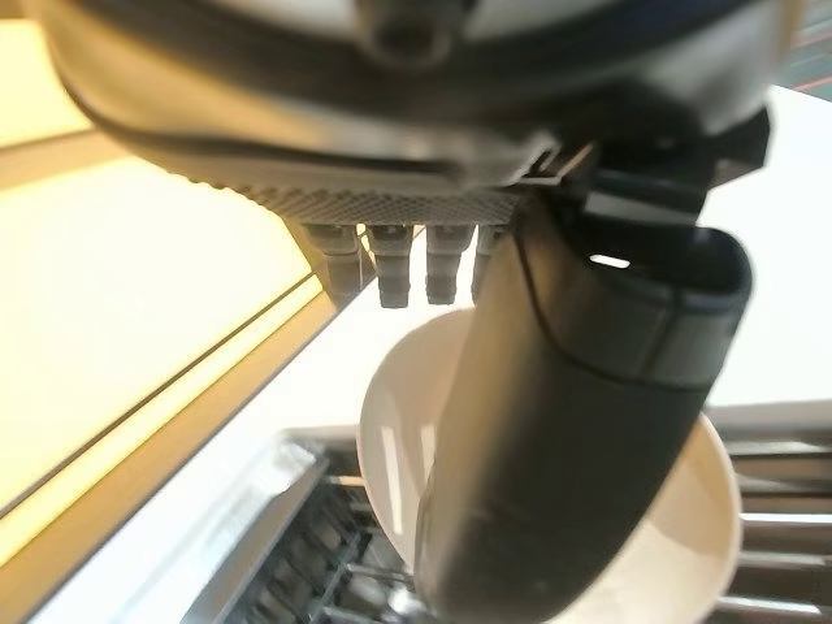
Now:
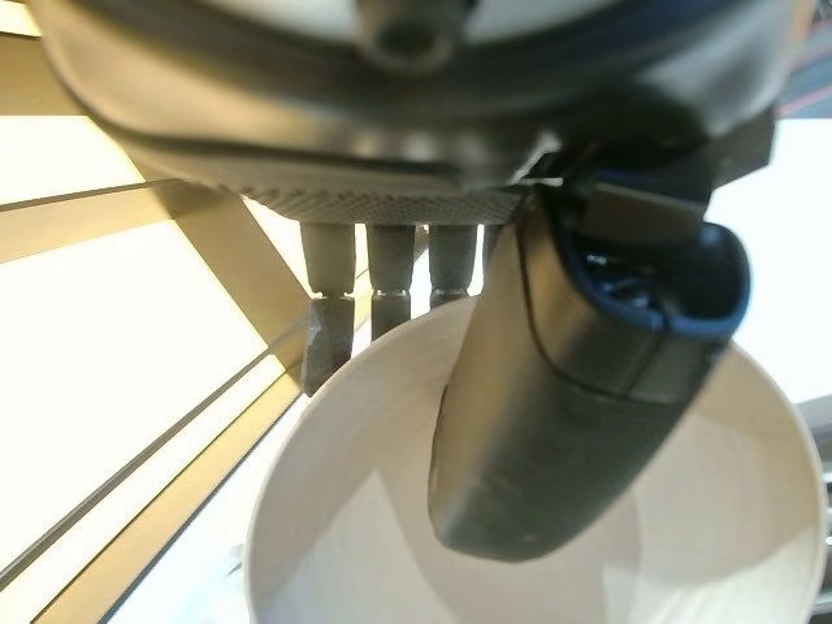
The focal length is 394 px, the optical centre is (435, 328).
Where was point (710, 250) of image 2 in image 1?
on the gripper
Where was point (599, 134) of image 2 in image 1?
on the gripper
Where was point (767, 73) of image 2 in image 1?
on the gripper
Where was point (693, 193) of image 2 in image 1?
on the gripper
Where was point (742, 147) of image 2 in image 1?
on the gripper
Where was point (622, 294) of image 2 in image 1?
on the gripper
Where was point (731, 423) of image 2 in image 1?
hidden
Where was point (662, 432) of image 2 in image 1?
on the gripper
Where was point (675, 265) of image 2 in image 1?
on the gripper
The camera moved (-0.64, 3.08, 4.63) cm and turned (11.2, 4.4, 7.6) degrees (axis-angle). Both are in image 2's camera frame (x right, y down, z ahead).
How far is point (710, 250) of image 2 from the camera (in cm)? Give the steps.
Same point in image 1: it moves with the camera, so can't triangulate
Depth by eye ≈ 5.8 cm
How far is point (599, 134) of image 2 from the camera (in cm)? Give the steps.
Same point in image 1: it moves with the camera, so can't triangulate
Depth by eye ≈ 5.1 cm
